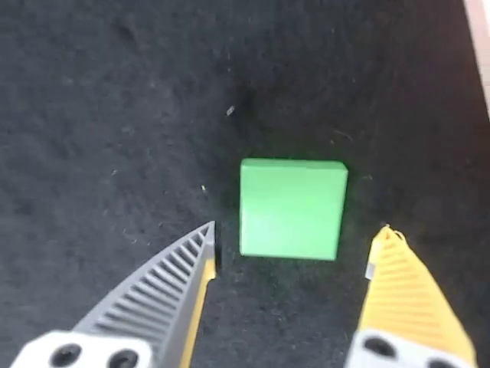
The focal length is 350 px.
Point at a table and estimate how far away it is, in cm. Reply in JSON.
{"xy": [115, 100], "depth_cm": 12.4}
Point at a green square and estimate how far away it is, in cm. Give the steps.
Location: (292, 208)
Edges: (240, 207), (342, 211)
Apparent size = sqrt((342 - 240)^2 + (211 - 207)^2) = 102 px
Real size: about 3.6 cm
Distance = focal length * real size / apparent size = 350 * 3.6 / 102 = 12.4 cm
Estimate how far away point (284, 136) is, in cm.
12.3
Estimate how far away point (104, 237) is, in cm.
14.3
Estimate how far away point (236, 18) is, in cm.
11.2
